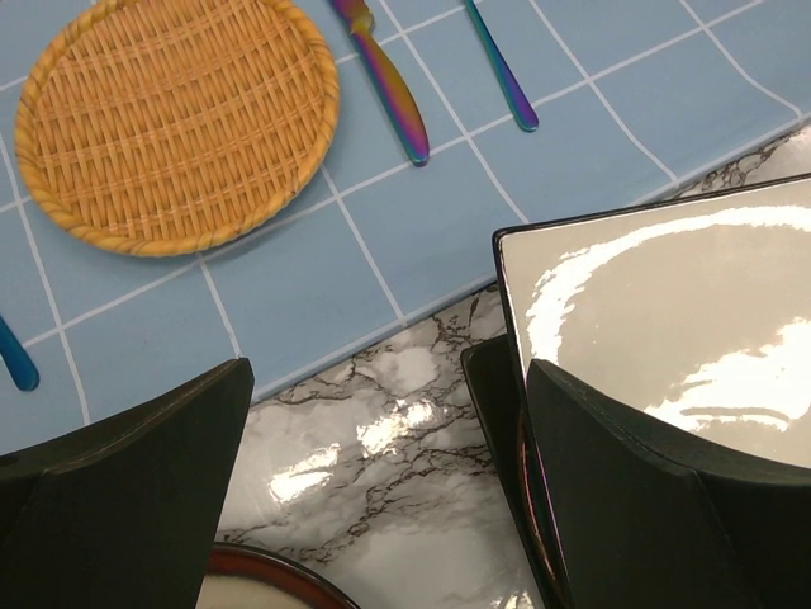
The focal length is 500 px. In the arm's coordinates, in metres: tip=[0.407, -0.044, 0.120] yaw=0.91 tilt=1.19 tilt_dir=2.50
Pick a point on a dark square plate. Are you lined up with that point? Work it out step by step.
Dark square plate: at (488, 395)
Going straight down, the gripper lands at: (406, 411)
Error right in the picture ≈ 0.040 m
Error up in the picture ≈ 0.006 m
Picture right, in the arm's axes = (cos(yaw), sin(yaw)) = (cos(0.91), sin(0.91)) = (0.614, 0.790)
Picture up, in the arm's axes = (-sin(yaw), cos(yaw)) = (-0.790, 0.614)
Move = error right × picture right + error up × picture up = 0.040 × (0.614, 0.790) + 0.006 × (-0.790, 0.614) = (0.020, 0.035) m
Goal = tip + move = (0.407, -0.044) + (0.020, 0.035) = (0.427, -0.009) m
Distance to move = √(0.020² + 0.035²) = 0.040 m
Lined up (within 0.02 m)? 0.040 ≥ 0.02, so no
